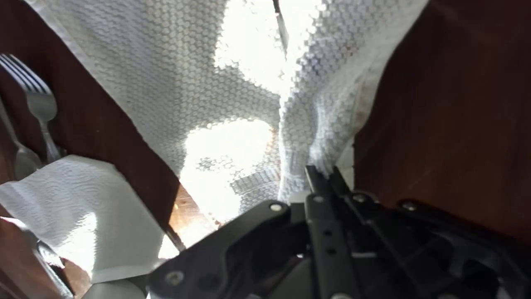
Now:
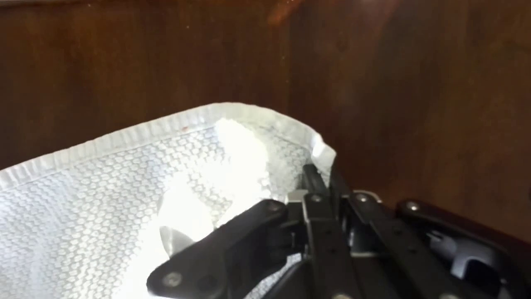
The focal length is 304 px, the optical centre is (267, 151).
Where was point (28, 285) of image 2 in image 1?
[133, 42]
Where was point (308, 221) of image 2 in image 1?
on the gripper
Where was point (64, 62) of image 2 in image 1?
out of view
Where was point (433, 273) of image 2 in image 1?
on the gripper
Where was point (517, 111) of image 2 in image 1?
out of view
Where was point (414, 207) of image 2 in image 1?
on the gripper
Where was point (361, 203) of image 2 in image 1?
on the gripper
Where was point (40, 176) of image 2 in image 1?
out of view
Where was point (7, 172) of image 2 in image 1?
out of view
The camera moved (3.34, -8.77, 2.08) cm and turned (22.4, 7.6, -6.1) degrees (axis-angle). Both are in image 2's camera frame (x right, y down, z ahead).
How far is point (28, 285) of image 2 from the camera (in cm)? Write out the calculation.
Same point in image 1: (133, 42)
Lens distortion: small
Without the rotation = (133, 42) rotated by (-22.4, -7.6, 6.1) degrees = (99, 147)
Disparity in y = 147 - 285 = -138 px
Pixels from centre = 147 - 151 = -4 px
Depth = (focal length · move down - pixels from centre · move ahead) / disparity = (304 · (-8.77) - (-4) · 2.08) / (-138) = (-2666.08 - (-8.32)) / (-138) = -2657.76 / (-138) = 19.3 cm
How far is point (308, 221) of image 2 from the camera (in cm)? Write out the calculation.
Same point in image 1: it moves with the camera, so can't triangulate
Depth by eye ≈ 10.5 cm
